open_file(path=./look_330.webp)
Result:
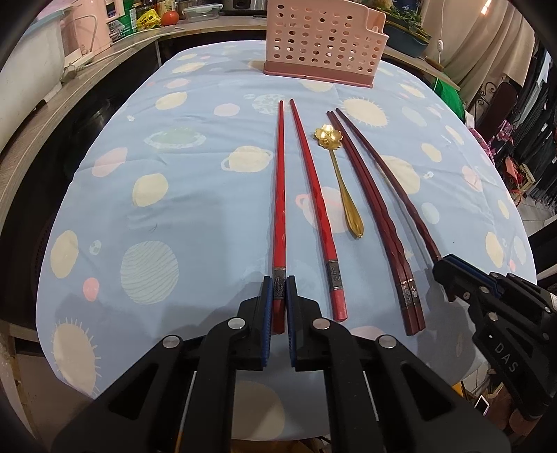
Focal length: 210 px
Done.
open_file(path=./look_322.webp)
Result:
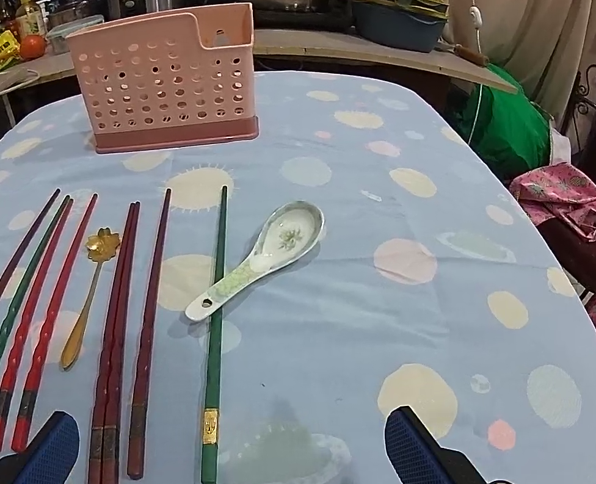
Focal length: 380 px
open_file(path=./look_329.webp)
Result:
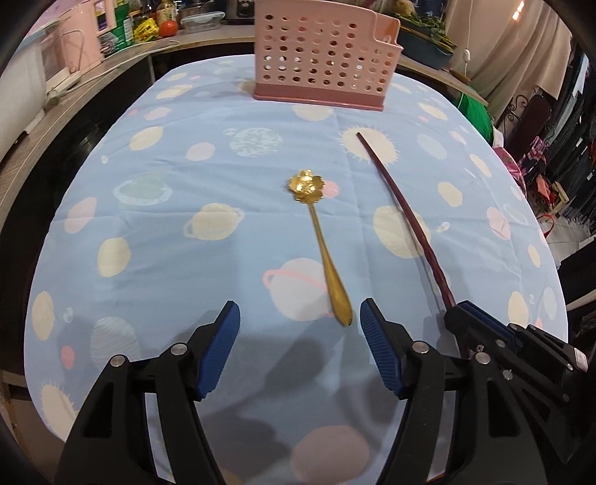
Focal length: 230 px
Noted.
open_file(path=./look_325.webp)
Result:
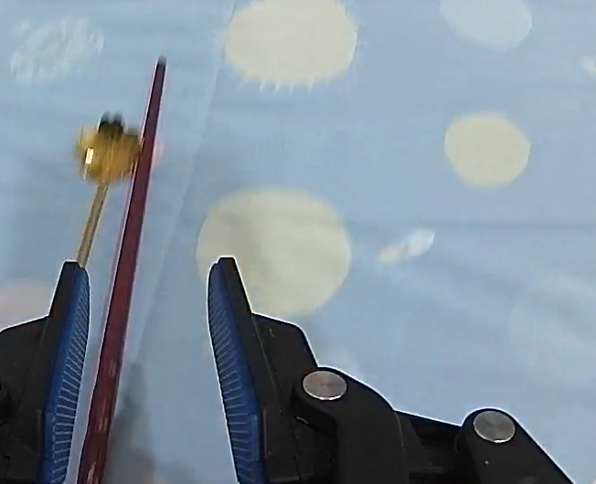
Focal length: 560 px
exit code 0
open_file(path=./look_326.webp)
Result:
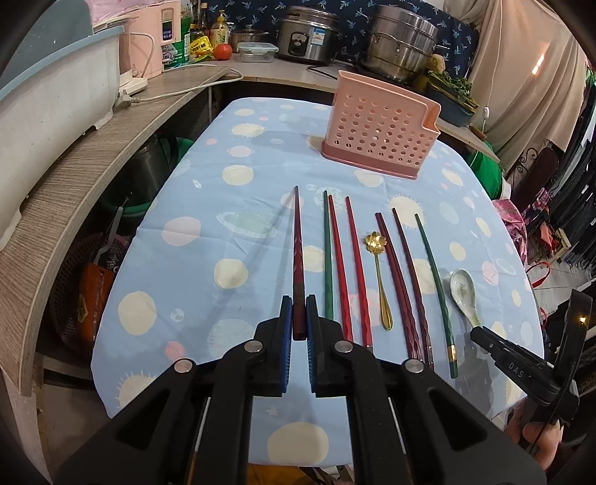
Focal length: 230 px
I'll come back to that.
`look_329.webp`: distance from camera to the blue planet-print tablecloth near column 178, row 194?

6.7 inches

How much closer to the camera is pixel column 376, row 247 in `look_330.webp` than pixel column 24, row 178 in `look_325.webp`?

2.8 inches

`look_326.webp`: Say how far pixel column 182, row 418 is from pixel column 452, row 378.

10.7 inches

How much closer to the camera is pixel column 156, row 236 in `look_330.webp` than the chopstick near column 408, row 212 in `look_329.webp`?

1.7 inches

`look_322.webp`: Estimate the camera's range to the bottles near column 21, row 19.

30.2 inches

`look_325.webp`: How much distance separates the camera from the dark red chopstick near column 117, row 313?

7.4 inches

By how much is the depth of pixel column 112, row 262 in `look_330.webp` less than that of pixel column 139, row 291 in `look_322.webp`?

4.4 inches

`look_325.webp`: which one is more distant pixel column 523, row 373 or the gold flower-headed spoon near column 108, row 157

the gold flower-headed spoon near column 108, row 157

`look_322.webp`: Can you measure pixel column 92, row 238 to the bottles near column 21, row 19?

42.2 inches

